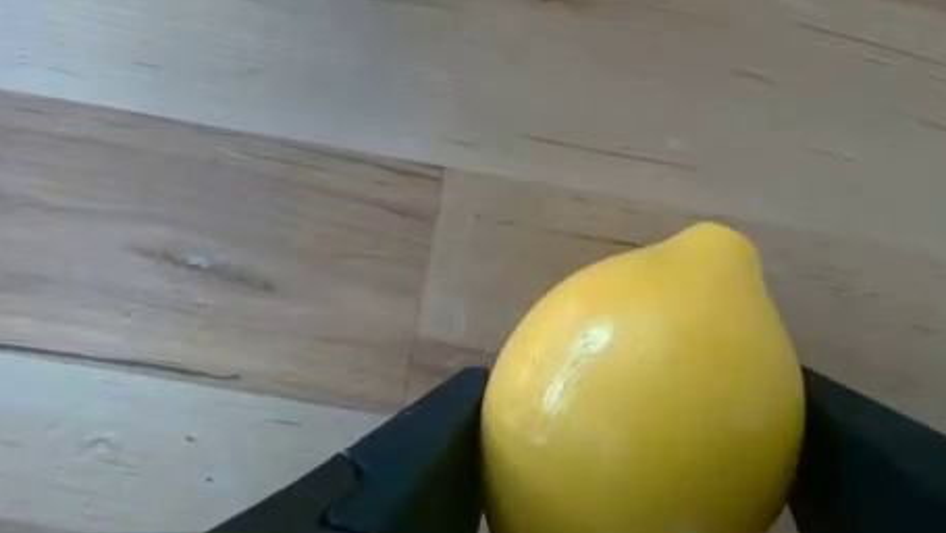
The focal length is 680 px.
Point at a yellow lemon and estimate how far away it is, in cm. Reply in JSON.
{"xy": [643, 409], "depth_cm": 8.1}
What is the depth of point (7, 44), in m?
0.12
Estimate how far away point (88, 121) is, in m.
0.12
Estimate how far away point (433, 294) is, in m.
0.12
